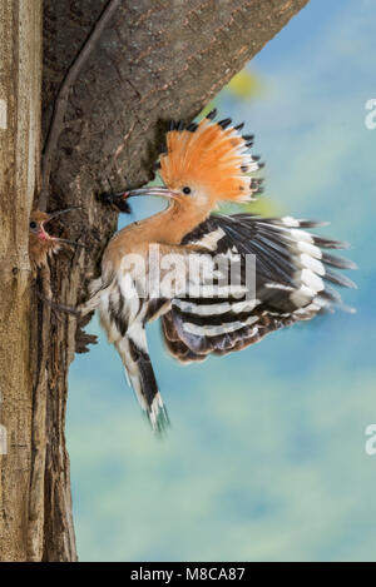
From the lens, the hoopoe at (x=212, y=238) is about 117.2 cm away.
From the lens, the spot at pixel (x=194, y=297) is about 117.4 cm away.
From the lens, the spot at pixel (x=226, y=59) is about 120.7 cm away.
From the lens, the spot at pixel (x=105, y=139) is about 117.7 cm away.
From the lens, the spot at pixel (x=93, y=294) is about 117.4 cm away.
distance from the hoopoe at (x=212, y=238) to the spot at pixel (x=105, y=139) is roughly 13.2 cm
